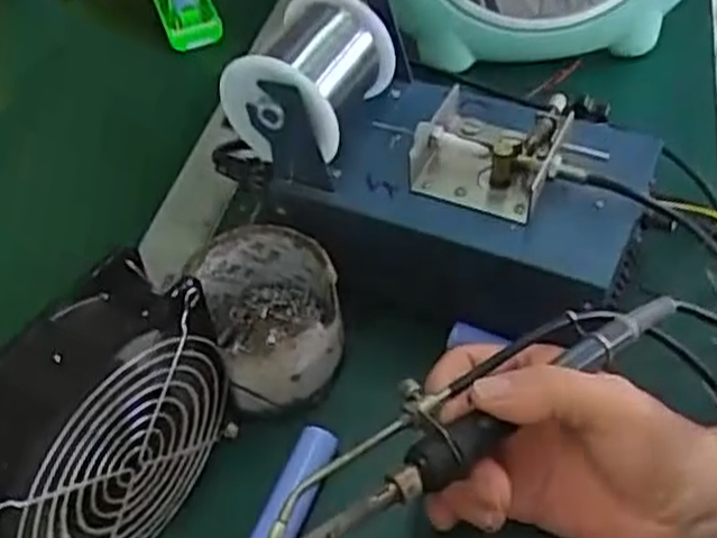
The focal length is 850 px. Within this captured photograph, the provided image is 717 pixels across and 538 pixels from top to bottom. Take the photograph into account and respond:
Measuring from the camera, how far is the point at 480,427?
1.055 ft

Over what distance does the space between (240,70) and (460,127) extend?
12.0cm

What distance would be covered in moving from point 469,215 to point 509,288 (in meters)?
0.040

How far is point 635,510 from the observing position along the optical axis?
1.121ft

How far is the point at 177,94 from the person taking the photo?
2.401 feet

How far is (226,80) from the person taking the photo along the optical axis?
0.404 meters

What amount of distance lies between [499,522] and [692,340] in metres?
0.197

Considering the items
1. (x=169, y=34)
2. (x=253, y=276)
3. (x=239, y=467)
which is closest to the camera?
(x=239, y=467)

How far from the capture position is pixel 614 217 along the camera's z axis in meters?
0.415

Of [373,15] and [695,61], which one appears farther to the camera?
[695,61]

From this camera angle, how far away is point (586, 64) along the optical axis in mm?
615

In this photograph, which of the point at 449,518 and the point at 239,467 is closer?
the point at 449,518

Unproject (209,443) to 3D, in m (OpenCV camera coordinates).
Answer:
(-0.068, 0.079, 0.390)

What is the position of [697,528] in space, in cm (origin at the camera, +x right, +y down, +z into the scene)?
(13.7, 10.5, 34.5)

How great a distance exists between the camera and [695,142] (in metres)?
0.743

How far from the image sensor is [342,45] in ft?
1.434

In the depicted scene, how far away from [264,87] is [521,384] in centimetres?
18.2

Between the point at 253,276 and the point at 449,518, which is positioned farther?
the point at 253,276

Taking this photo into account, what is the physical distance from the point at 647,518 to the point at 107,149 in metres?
0.631

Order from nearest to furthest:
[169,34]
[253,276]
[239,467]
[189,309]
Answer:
[189,309]
[239,467]
[253,276]
[169,34]

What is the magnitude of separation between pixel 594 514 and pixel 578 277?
0.105m

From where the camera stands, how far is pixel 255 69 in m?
0.389

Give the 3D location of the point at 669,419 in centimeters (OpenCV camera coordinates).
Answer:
(12.6, 6.1, 34.5)
